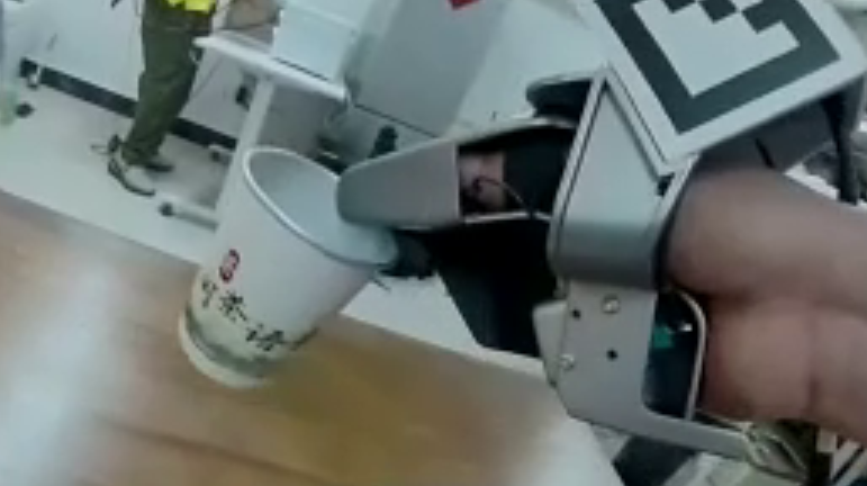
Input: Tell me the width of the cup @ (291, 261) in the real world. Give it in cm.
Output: 5.5
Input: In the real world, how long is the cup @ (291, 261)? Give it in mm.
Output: 96
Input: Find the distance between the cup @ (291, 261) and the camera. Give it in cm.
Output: 18.4
